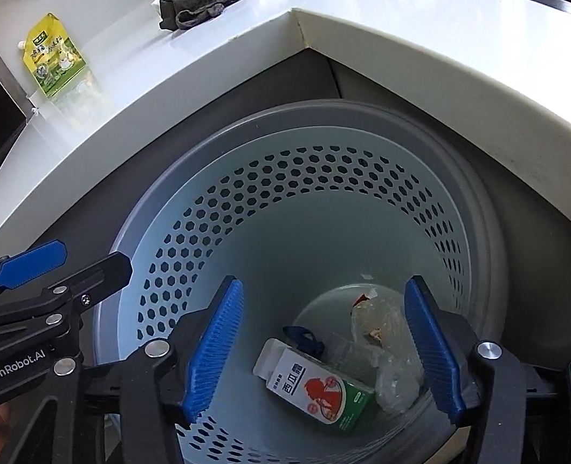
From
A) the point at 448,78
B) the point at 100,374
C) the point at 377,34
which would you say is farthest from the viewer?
the point at 377,34

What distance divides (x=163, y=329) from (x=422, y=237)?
0.23 meters

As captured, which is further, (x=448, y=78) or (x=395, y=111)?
(x=395, y=111)

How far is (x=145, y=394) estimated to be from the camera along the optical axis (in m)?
0.06

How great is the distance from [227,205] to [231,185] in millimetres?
21

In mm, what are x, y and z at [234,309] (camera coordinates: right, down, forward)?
(-18, 27, 113)

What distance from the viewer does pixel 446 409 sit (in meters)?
0.06

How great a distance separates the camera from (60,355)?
3.72 inches

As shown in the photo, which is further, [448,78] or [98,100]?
[98,100]

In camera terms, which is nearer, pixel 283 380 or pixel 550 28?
pixel 550 28

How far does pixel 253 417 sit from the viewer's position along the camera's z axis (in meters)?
0.28

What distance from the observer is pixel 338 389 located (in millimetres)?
290

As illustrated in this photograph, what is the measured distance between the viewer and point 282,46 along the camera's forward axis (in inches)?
9.02

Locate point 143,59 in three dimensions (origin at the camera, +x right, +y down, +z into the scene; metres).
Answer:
(-0.159, -0.181, 0.301)

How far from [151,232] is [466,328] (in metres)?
0.25

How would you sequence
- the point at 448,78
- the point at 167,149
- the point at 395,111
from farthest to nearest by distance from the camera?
the point at 167,149 → the point at 395,111 → the point at 448,78

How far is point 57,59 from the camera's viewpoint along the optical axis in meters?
0.56

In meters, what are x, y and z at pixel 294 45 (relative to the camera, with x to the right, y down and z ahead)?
(0.004, -0.146, 0.231)

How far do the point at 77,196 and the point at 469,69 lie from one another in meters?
0.29

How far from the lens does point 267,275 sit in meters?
0.38

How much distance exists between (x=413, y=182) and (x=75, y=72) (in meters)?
0.77

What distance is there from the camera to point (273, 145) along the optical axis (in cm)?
26.8

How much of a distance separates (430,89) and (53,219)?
30.4 centimetres
